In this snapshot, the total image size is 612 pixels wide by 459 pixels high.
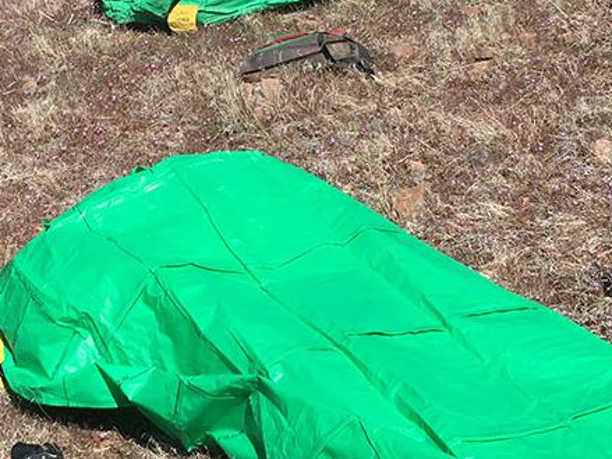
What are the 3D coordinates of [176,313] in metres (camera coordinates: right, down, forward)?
(-0.49, 0.31, 4.20)

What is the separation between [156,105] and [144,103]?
0.30 feet

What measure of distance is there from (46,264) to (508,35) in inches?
129

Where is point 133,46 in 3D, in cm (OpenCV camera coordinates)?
(-115, -121, 737)

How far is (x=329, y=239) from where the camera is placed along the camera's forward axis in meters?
4.52

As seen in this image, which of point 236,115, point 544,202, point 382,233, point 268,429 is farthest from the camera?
point 236,115

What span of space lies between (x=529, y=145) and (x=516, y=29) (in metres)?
1.23

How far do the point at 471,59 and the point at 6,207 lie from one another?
2.79 m

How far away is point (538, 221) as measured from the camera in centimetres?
528

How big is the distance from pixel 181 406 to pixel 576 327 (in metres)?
1.43

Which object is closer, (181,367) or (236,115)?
(181,367)

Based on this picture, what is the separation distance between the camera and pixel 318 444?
359 cm

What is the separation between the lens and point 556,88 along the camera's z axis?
6168mm

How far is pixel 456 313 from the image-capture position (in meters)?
4.03

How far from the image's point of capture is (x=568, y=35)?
6.57m

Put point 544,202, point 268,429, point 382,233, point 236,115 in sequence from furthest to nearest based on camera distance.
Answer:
point 236,115
point 544,202
point 382,233
point 268,429

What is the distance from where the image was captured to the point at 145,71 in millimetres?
7060

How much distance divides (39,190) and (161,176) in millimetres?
1387

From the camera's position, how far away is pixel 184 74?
692 centimetres

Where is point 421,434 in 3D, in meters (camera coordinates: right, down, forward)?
(0.34, 0.62, 3.49)

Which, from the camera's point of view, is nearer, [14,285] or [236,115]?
[14,285]

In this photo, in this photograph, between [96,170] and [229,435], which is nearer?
[229,435]

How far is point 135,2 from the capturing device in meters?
7.38
